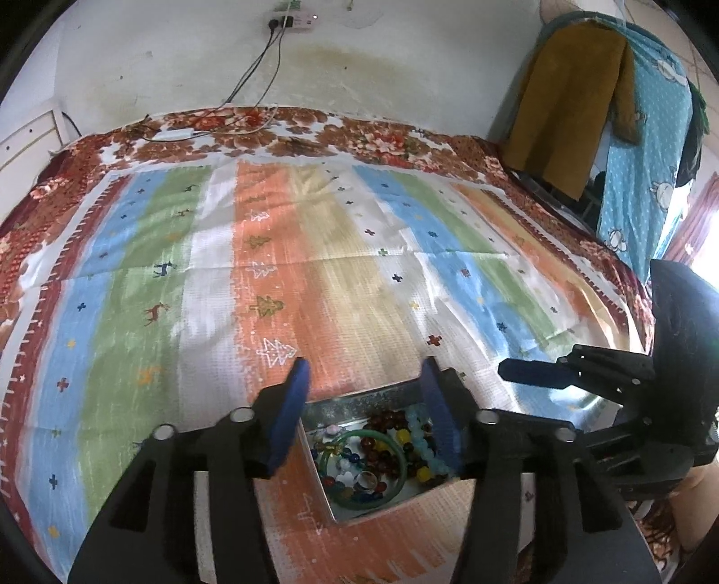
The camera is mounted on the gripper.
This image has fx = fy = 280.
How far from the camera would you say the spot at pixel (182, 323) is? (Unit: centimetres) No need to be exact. 26 cm
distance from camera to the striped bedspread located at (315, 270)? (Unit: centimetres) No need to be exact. 38 cm
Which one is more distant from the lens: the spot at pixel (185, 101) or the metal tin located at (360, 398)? The spot at pixel (185, 101)
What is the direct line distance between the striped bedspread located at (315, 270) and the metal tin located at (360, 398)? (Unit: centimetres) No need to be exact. 22 cm
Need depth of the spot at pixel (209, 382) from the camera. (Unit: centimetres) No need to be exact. 22 cm
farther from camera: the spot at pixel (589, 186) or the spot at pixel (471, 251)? The spot at pixel (589, 186)
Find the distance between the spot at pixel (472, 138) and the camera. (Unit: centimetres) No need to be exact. 107 cm
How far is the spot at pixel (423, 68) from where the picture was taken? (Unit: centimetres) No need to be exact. 84 cm
